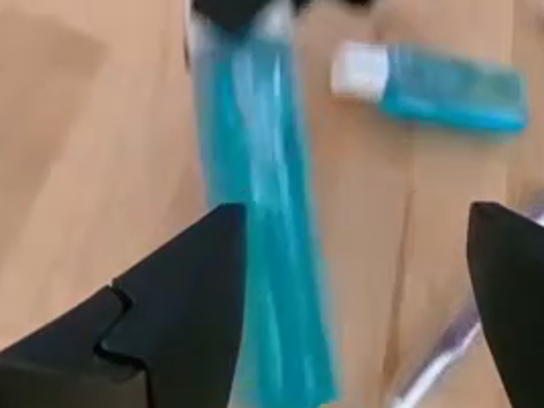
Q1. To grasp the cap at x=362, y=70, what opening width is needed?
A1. 0.024 m.

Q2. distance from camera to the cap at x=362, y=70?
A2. 0.283 m.

